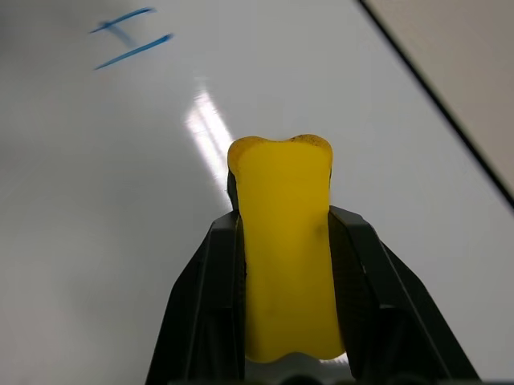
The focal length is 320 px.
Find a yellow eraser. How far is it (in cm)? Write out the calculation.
Position in the image: (282, 249)
Edges: (279, 141), (292, 352)
Apparent span = √((292 − 279)² + (352 − 141)²) = 211 px
Physical span ≈ 6.1 cm
Depth = focal length × physical span / apparent span = 320 × 6.1 / 211 = 9.3 cm
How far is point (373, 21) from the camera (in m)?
0.147
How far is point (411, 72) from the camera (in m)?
0.140
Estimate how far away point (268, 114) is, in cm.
13.2
